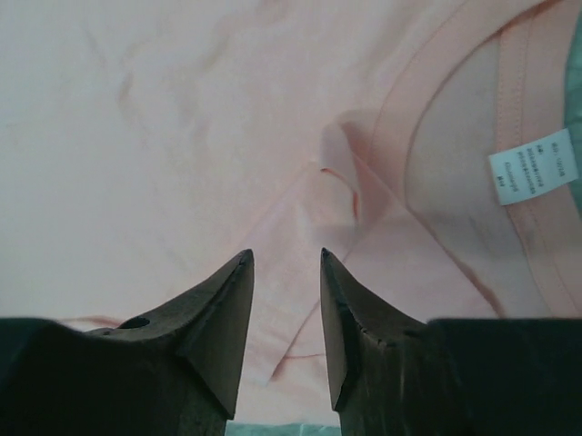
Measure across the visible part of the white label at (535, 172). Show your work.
Actual span ≈ 2.6 cm
Opposite edges: (525, 143), (543, 193)
Span in the image = √((543 - 525)² + (193 - 143)²) = 53 px
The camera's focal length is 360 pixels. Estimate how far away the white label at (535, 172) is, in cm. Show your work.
Distance = focal length · actual span / span in the image = 360 · 2.6 / 53 = 17.7 cm
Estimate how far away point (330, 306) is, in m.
0.109
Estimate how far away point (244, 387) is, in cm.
25.4
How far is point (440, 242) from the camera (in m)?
0.192
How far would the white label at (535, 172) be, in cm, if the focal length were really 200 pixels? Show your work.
Distance = focal length · actual span / span in the image = 200 · 2.6 / 53 = 9.8 cm
